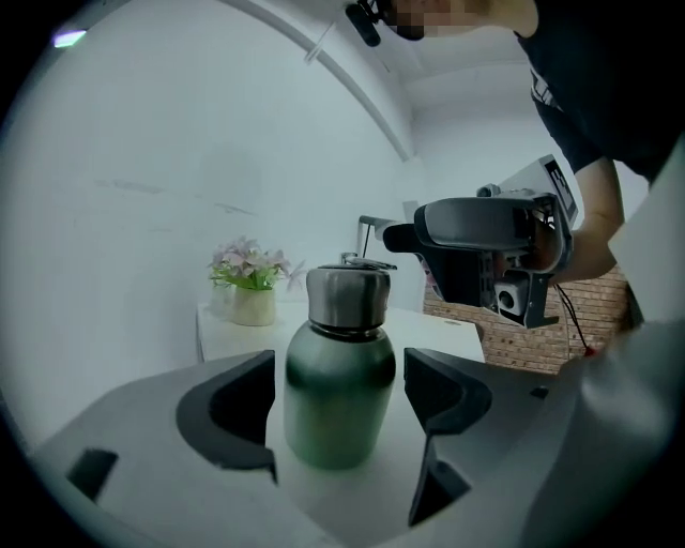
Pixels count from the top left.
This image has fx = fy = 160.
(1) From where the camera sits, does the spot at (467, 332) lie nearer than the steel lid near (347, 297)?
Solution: no
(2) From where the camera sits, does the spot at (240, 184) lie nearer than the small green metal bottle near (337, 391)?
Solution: no
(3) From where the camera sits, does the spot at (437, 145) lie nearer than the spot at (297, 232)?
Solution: no
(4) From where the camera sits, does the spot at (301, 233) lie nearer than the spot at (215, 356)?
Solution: no
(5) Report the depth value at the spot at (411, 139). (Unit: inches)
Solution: 59.8 inches
